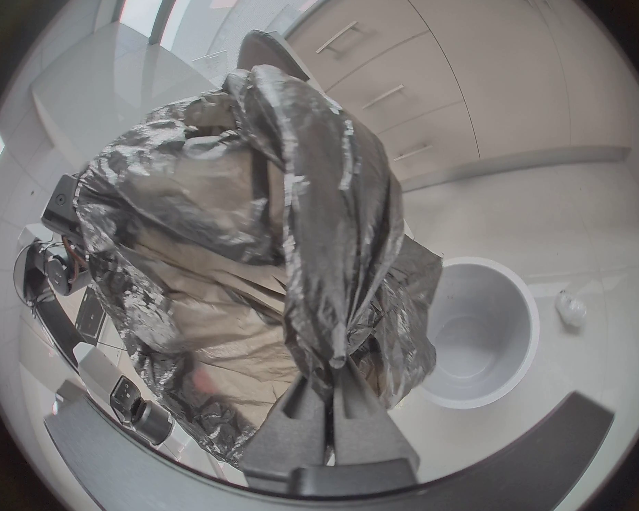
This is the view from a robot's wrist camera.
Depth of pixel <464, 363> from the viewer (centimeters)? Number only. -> 31.1
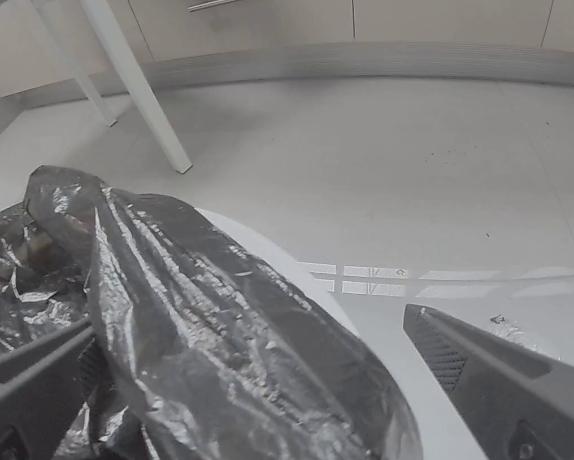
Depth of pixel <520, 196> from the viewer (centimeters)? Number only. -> 38.0
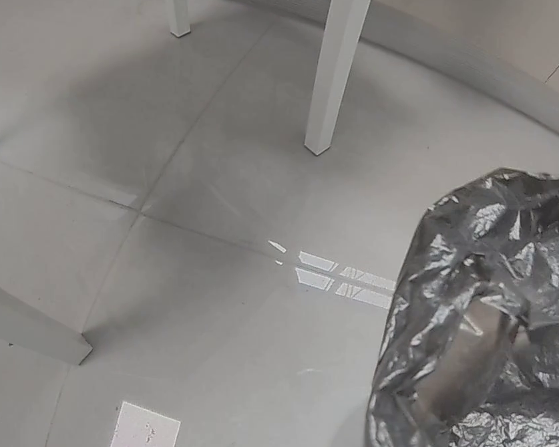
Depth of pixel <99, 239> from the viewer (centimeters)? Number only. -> 40.6
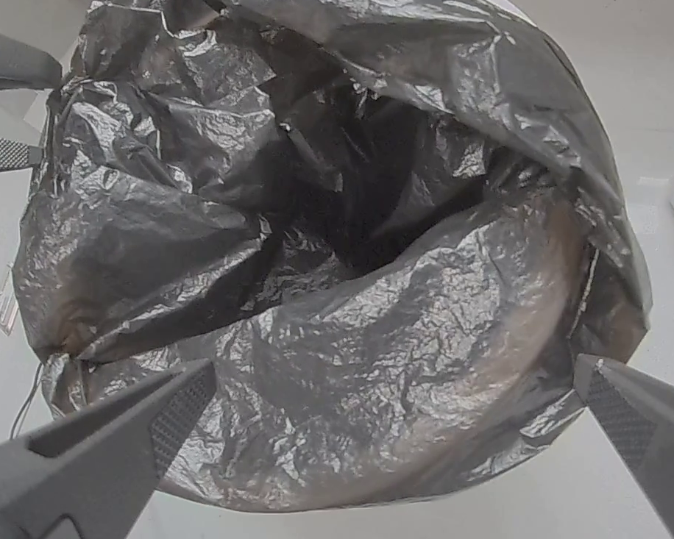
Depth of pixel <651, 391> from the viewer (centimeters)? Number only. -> 6.5
